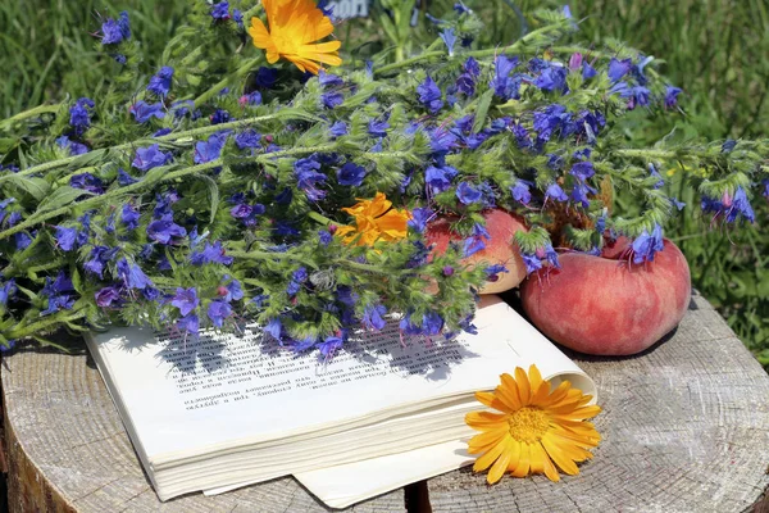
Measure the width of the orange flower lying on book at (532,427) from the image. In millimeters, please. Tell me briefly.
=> roughly 52 millimetres
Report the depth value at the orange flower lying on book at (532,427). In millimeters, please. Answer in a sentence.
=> The camera is 569 millimetres from the orange flower lying on book at (532,427).
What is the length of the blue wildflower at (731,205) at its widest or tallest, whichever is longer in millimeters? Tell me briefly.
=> 21 millimetres, roughly.
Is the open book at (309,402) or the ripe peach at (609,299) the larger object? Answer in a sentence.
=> It'd be the open book.
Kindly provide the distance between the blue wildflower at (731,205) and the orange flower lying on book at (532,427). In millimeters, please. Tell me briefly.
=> Straight line: 127 millimetres.
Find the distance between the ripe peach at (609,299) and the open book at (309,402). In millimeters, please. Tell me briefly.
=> Best guess: 140 millimetres.
